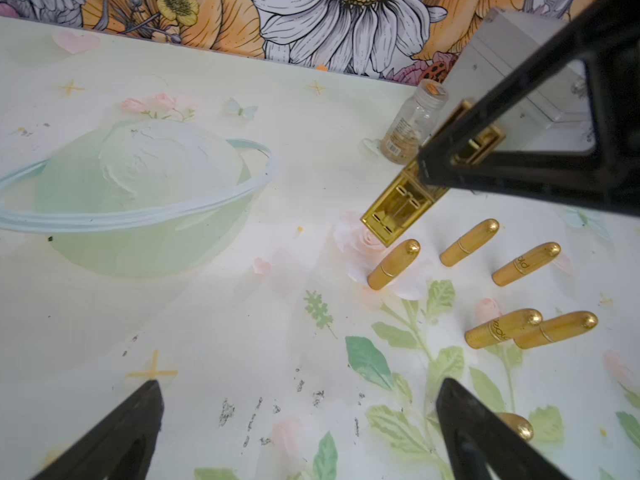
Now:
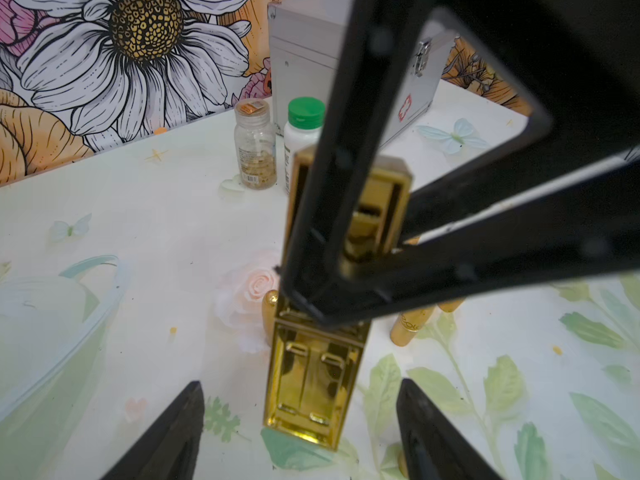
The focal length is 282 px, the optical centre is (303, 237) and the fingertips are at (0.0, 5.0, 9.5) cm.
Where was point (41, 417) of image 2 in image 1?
[198, 232]
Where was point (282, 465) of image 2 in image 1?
[355, 368]
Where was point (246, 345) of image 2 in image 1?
[351, 272]
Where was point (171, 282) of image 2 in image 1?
[306, 194]
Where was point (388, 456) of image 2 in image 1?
[435, 414]
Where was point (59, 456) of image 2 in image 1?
[206, 265]
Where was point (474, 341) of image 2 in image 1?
[533, 381]
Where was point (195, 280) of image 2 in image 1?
[324, 203]
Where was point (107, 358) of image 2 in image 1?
[248, 221]
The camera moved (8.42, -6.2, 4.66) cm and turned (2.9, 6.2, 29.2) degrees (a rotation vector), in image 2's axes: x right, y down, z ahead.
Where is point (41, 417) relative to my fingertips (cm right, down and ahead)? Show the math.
Match in image 1: (198, 232)
Lens distortion: small
Without the rotation = (198, 232) rotated by (-2.9, -6.2, -29.2) degrees = (178, 308)
Shift in x = 178 - 41 = 137 px
Pixels from centre = 178 - 303 = -125 px
Depth = (focal length × move right - pixels from centre × move ahead) / shift = (282 × 8.42 - (-125) × 4.66) / 137 = (2374.44 - (-582.5)) / 137 = 2956.94 / 137 = 21.6 cm
Right of the camera ≈ -20.1 cm
Down from the camera ≈ 13.0 cm
From the fingertips = (right, down, depth) - fingertips = (-20.1, 13.0, 21.6) - (0.0, 5.0, 9.5) = (-20.1, 8.0, 12.1) cm
Between the fingers? no
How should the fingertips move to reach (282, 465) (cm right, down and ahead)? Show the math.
Match in image 1: (355, 368)
Lens distortion: small
Without the rotation = (355, 368) rotated by (-2.9, -6.2, -29.2) degrees = (386, 347)
Shift in y = 347 - 465 = -118 px
Pixels from centre = 347 - 237 = 110 px
Depth = (focal length × move down - pixels from centre × move ahead) / shift = (282 × (-6.2) - 110 × 4.66) / (-118) = (-1748.4 - 512.6) / (-118) = -2261 / (-118) = 19.2 cm
Right of the camera ≈ -1.4 cm
Down from the camera ≈ 14.5 cm
From the fingertips = (right, down, depth) - fingertips = (-1.4, 14.5, 19.2) - (0.0, 5.0, 9.5) = (-1.4, 9.5, 9.7) cm
Between the fingers? no
